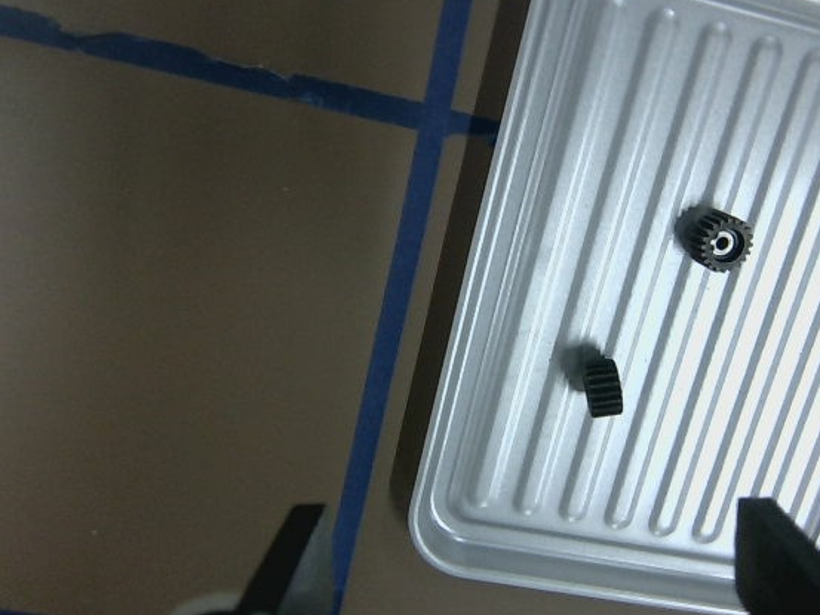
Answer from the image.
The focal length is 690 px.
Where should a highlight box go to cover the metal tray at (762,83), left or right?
right
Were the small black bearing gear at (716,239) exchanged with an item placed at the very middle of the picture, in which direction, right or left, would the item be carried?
right
